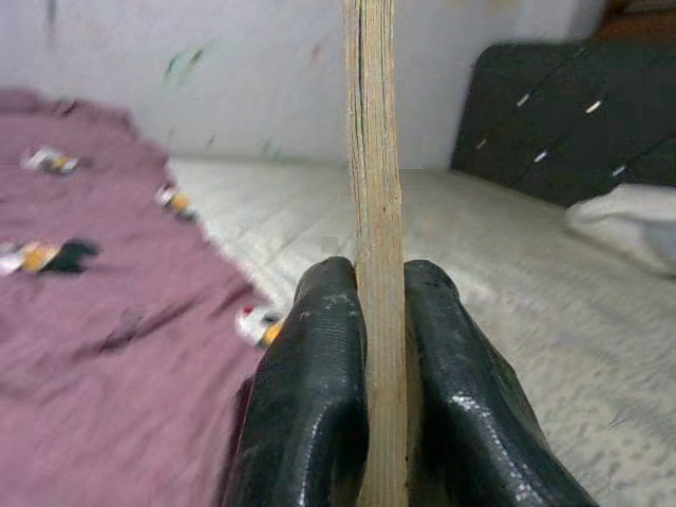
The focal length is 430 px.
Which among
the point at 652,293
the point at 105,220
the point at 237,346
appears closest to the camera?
the point at 237,346

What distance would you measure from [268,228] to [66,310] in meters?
0.436

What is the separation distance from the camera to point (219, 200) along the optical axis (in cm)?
96.8

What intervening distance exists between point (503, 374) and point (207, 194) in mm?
1006

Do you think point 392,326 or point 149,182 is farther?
point 149,182

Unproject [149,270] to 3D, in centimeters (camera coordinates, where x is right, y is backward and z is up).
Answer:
(-25.1, -55.8, -2.4)

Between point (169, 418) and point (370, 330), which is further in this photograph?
point (169, 418)

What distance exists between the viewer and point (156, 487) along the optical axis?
0.929ft

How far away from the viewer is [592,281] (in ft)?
2.761

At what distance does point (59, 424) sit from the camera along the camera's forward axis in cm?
31.8

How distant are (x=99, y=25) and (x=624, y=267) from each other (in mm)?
1408

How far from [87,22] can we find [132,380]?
109.2 cm

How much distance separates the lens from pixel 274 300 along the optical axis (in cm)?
58.8

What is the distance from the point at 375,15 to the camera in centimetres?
9.6

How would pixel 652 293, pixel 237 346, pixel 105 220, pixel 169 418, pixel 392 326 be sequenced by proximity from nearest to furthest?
pixel 392 326
pixel 169 418
pixel 237 346
pixel 105 220
pixel 652 293

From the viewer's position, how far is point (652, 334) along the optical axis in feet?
2.183

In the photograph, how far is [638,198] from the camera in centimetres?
107.9

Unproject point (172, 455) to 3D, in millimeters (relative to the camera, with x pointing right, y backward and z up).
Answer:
(-122, -308, -147)

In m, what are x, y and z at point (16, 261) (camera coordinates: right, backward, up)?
(-0.407, -0.533, -0.011)

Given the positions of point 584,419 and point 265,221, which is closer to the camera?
point 584,419

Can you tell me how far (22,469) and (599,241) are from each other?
47.57 inches

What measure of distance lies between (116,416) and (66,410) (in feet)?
0.127

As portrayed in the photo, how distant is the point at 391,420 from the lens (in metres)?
0.071
